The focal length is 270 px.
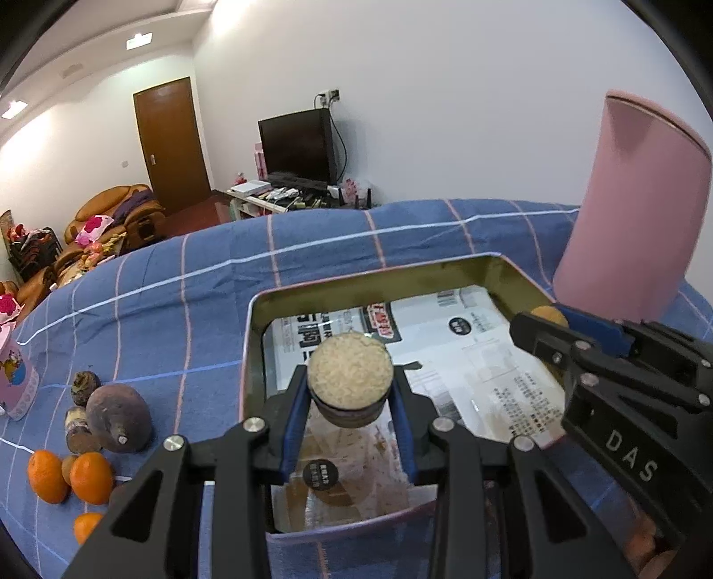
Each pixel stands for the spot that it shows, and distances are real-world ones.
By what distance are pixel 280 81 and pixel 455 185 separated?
59.46 inches

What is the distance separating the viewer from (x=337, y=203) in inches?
51.30

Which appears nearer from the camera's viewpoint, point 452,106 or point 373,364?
point 373,364

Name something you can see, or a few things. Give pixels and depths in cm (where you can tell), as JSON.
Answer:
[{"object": "paper-lined tin", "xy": [253, 338]}, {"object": "cut dark fruit", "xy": [350, 379], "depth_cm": 10.0}]

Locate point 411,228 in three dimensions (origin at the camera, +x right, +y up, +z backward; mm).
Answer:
(58, 69, -236)

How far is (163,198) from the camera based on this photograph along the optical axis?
3.131 meters

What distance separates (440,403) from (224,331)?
0.174 meters

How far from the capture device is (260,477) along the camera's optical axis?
0.215ft

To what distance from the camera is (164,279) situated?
0.216 metres

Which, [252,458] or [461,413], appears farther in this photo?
[461,413]

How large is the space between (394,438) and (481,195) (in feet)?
3.553

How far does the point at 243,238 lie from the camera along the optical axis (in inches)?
9.08

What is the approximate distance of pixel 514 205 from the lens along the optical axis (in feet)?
0.840

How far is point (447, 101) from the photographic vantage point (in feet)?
2.677

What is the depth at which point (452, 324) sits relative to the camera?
20.6cm

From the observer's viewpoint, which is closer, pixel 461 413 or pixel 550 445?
pixel 550 445

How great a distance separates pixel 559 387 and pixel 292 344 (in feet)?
0.652

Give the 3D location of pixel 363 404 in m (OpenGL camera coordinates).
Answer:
(0.005, -0.036, -0.094)
